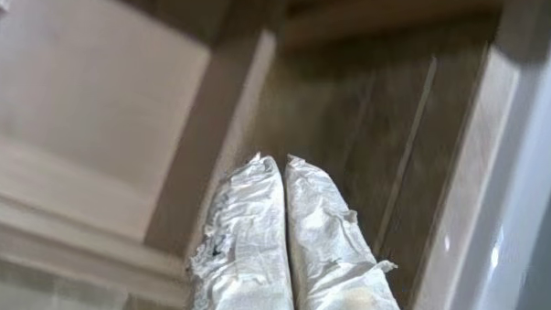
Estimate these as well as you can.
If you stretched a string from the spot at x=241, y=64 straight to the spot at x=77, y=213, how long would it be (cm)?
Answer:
Approximately 26.2 centimetres.
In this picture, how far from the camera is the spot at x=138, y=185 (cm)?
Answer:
Approximately 73.0 centimetres.
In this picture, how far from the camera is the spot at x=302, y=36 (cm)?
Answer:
Approximately 77.5 centimetres.
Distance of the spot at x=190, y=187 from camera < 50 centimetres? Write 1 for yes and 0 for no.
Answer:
0
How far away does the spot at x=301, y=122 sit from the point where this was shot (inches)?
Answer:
Approximately 30.3 inches.
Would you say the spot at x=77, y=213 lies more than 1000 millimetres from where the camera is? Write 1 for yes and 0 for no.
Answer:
0
